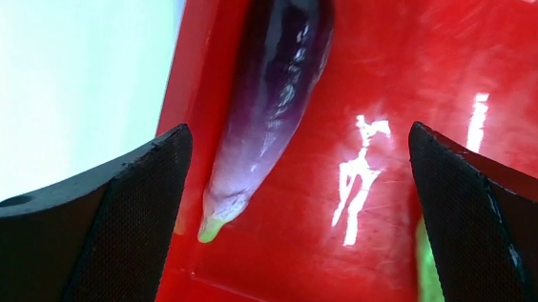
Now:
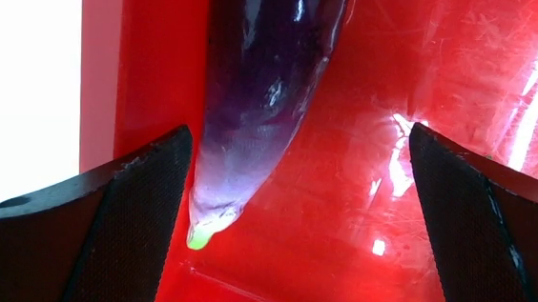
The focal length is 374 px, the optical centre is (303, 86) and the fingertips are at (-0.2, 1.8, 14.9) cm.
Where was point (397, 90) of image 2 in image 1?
[363, 102]
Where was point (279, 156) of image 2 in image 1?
[282, 151]
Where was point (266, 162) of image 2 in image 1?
[274, 153]
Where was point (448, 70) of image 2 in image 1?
[397, 87]
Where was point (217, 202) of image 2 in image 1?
[231, 191]
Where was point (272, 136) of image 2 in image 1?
[281, 130]
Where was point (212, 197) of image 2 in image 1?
[227, 187]
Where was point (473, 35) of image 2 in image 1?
[412, 63]
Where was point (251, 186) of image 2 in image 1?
[259, 175]
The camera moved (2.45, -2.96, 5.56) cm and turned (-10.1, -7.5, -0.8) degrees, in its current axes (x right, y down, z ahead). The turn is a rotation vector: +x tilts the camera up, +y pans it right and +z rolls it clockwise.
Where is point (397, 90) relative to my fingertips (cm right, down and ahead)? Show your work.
Same point in image 1: (363, 102)
Lens distortion: small
Corrected for the turn = (363, 102) rotated by (10.1, 7.5, 0.8) degrees = (416, 36)
Shift in y = 36 − 90 = -54 px
Pixels from centre = 36 − 86 = -50 px
Depth = (focal length × move down − pixels from centre × move ahead) / shift = (374 × (-2.96) − (-50) × 5.56) / (-54) = (-1107.04 − (-278)) / (-54) = -829.04 / (-54) = 15.4 cm
Right of the camera = (x − centre x) × depth / focal length = (397 − 303) × 15.4 / 374 = 3.9 cm
Down from the camera = (y − centre y) × depth / focal length = (90 − 86) × 15.4 / 374 = 0.2 cm
Offset = (right, down, depth) − fingertips = (3.9, 0.2, 15.4) − (-0.2, 1.8, 14.9) = (4.1, -1.6, 0.5) cm
Is that point where the fingertips would close? no
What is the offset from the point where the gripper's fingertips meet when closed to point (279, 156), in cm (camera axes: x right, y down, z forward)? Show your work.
Same point in image 1: (282, 151)
Lens distortion: small
Corrected for the turn = (282, 151) rotated by (10.1, 7.5, 0.8) degrees = (331, 84)
Shift in y = 84 − 156 = -72 px
Pixels from centre = 84 − 86 = -2 px
Depth = (focal length × move down − pixels from centre × move ahead) / shift = (374 × (-2.96) − (-2) × 5.56) / (-72) = (-1107.04 − (-11.12)) / (-72) = -1095.92 / (-72) = 15.2 cm
Right of the camera = (x − centre x) × depth / focal length = (279 − 303) × 15.2 / 374 = -1.0 cm
Down from the camera = (y − centre y) × depth / focal length = (156 − 86) × 15.2 / 374 = 2.8 cm
Offset = (right, down, depth) − fingertips = (-1.0, 2.8, 15.2) − (-0.2, 1.8, 14.9) = (-0.8, 1.0, 0.3) cm
Is that point where the fingertips would close? yes
